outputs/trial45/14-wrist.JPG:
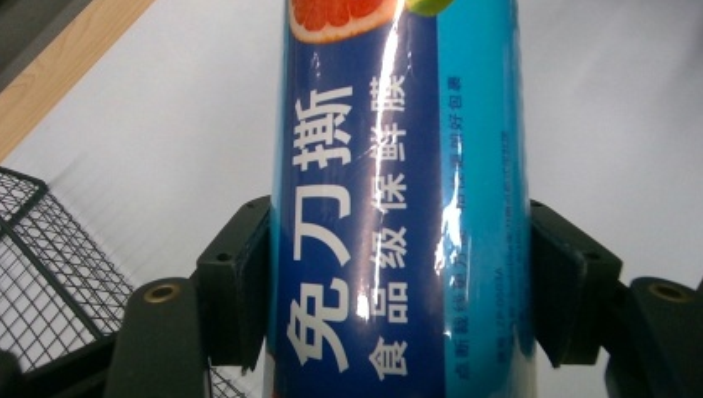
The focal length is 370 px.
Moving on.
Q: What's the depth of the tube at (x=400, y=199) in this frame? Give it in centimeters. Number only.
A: 5.5
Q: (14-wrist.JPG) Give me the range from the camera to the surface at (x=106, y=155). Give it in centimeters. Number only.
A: 31.3
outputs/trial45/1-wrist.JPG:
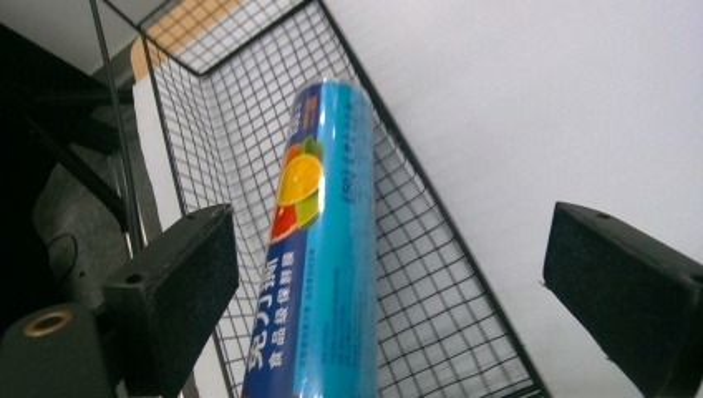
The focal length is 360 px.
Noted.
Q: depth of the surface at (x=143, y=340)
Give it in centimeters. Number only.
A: 6.1
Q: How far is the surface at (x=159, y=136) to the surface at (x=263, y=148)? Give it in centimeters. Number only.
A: 13.2
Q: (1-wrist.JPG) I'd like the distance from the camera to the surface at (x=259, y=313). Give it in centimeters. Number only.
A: 16.3
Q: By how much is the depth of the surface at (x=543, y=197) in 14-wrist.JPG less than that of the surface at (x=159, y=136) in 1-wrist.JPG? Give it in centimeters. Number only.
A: 12.3
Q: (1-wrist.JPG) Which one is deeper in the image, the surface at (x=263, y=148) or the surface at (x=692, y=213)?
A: surface at (x=263, y=148)
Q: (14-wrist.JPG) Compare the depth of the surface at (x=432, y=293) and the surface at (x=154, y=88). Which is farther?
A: surface at (x=154, y=88)
